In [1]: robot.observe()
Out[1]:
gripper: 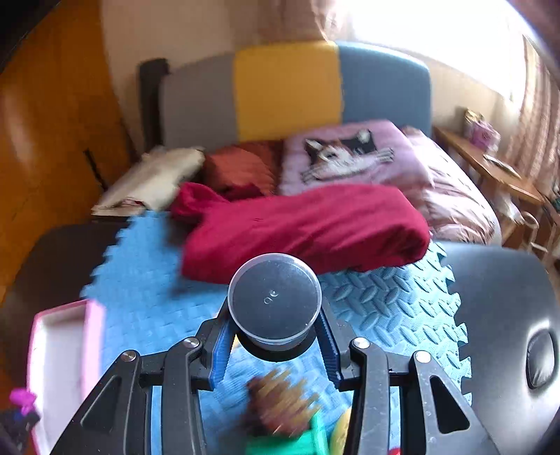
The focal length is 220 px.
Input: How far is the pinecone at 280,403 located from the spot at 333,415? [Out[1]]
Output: ~7.0 centimeters
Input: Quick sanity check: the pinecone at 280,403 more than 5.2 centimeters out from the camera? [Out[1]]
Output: yes
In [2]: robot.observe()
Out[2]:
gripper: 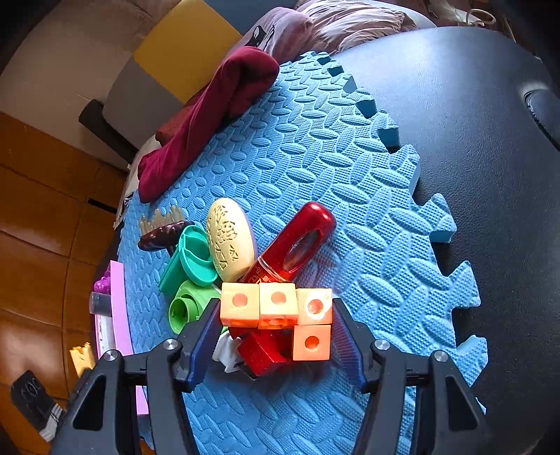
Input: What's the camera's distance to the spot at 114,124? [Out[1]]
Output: The camera is 88.5 centimeters from the spot at 114,124.
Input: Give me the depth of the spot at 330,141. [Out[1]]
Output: I'd say 56.6 centimeters.
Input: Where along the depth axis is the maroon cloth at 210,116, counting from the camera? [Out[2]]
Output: Around 23.6 centimeters.
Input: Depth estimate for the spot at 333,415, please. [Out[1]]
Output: The depth is 14.3 centimeters.
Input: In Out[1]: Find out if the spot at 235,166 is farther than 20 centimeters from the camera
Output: yes
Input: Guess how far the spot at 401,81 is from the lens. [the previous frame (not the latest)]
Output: Somewhere near 50.0 centimeters.
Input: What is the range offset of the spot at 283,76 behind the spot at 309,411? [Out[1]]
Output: 46.5 centimeters, approximately.
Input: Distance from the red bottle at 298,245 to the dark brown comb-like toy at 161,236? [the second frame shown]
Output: Best guess: 13.1 centimeters.
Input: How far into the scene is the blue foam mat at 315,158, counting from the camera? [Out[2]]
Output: Roughly 16.6 centimeters from the viewpoint.
